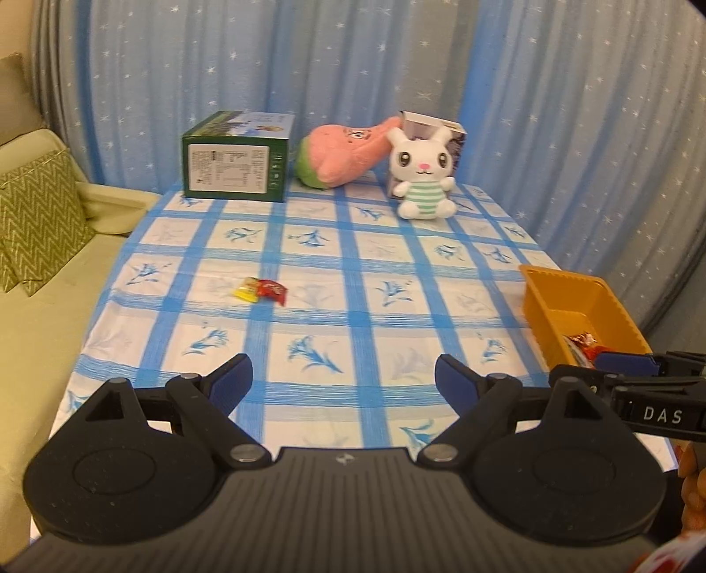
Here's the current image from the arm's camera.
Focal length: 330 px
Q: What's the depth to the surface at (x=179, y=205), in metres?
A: 0.554 m
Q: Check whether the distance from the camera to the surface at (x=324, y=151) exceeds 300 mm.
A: yes
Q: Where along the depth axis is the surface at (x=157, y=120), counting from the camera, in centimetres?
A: 89.9 cm
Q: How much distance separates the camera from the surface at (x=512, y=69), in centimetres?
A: 67.7 cm
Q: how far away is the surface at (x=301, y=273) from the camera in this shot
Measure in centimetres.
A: 46.1 cm
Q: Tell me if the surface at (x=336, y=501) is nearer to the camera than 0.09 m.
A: yes
